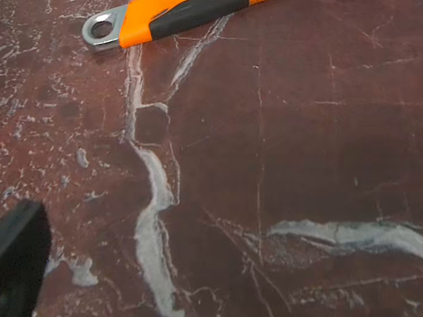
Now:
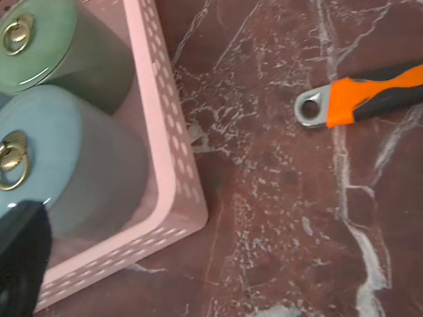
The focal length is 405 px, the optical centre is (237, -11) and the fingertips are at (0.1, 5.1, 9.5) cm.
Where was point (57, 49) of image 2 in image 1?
out of view
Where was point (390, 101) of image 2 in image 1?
[191, 11]
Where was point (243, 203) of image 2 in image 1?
[0, 148]
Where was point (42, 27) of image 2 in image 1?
out of view
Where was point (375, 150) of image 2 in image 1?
[173, 66]
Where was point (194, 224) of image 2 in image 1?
out of view
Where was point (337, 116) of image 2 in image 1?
[132, 32]
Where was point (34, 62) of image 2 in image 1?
out of view
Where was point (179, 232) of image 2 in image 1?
out of view
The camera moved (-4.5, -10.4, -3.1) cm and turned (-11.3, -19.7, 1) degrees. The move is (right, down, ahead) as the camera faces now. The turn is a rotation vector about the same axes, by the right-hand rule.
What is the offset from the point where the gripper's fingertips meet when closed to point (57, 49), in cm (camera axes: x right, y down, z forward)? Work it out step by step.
Match in image 1: out of view, so can't triangulate
Depth by eye ≈ 28.6 cm
Right of the camera ≈ -12.7 cm
Down from the camera ≈ 3.9 cm
From the fingertips = (right, down, depth) - fingertips = (-12.7, 3.9, 28.6) - (0.1, 5.1, 9.5) = (-12.8, -1.2, 19.1) cm
Would the fingertips close on that exact spot? no
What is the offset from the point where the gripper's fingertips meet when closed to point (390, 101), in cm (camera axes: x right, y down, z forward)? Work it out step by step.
Match in image 1: (191, 11)
Lens distortion: small
With the camera's turn undone = (191, 11) rotated by (11.3, 19.7, -1) degrees = (333, -71)
Disparity in y = -71 - 101 = -172 px
Pixels from centre = -71 - (-11) = -60 px
Depth = (focal length * move down - pixels from centre * move ahead) / disparity = (405 * (-10.4) - (-60) * (-3.1)) / (-172) = (-4212 - 186) / (-172) = -4398 / (-172) = 25.6 cm
Right of the camera ≈ 9.7 cm
Down from the camera ≈ 6.6 cm
From the fingertips = (right, down, depth) - fingertips = (9.7, 6.6, 25.6) - (0.1, 5.1, 9.5) = (9.6, 1.5, 16.1) cm
Would the fingertips close on that exact spot? no
